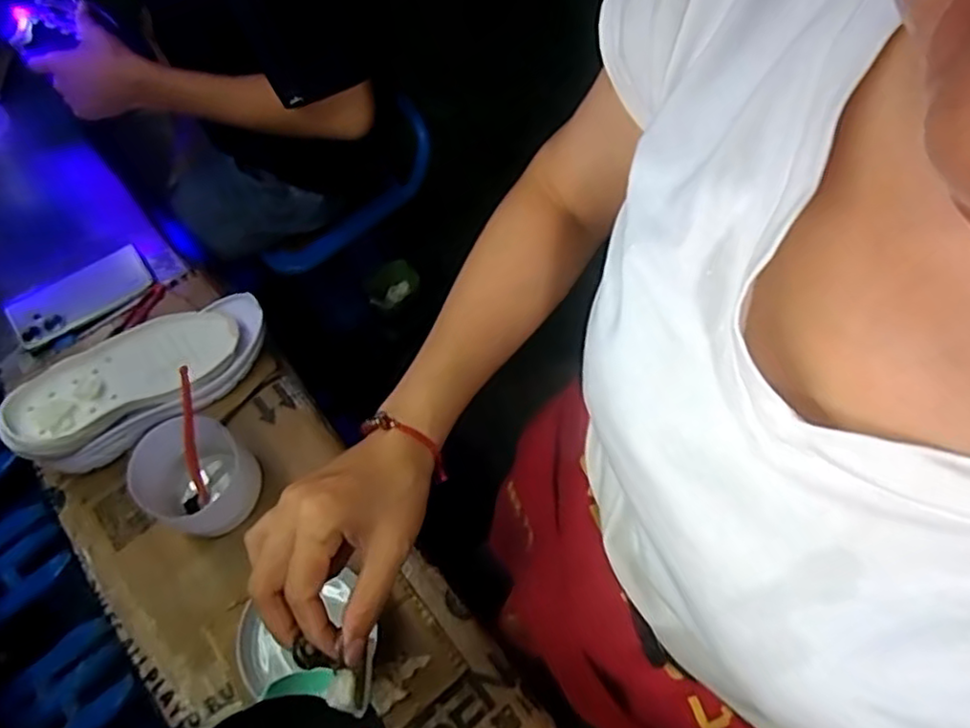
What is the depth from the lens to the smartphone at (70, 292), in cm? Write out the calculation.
Opposite edges: (13, 331), (147, 265)
Actual size across the view ≈ 17.6 cm
Size in the image = √((147 - 13)² + (331 - 265)²) = 149 px
Focal length ≈ 660 px
Distance = focal length × actual size / size in the image = 660 × 17.6 / 149 = 78.0 cm
